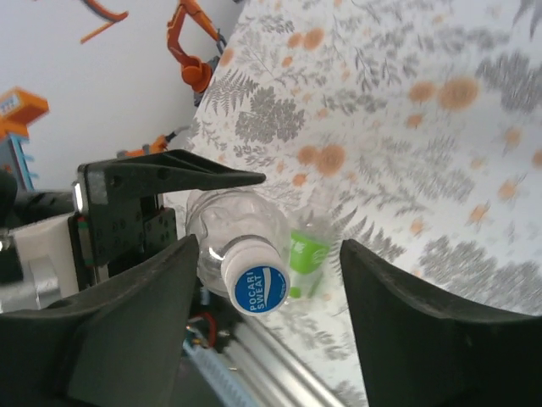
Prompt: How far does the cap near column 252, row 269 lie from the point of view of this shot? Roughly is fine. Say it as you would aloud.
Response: Six inches.

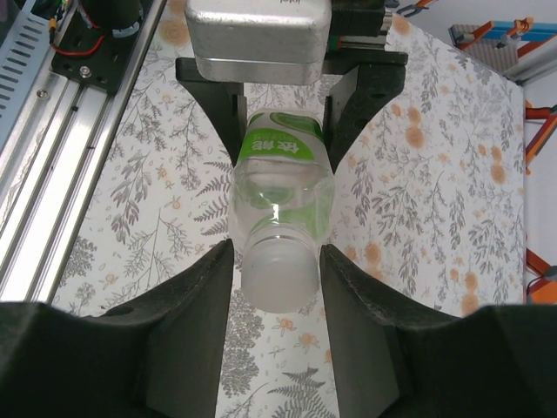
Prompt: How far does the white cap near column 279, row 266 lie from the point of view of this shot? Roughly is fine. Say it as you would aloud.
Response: Five inches.

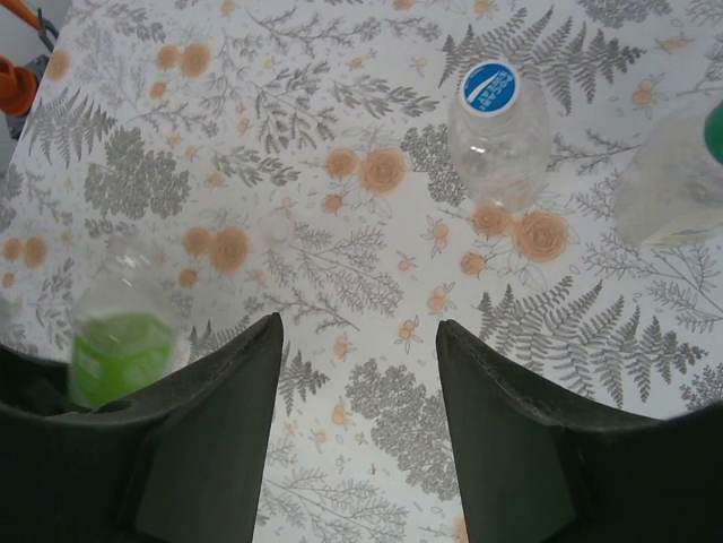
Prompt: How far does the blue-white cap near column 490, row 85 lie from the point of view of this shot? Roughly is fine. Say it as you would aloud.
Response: Eight inches.

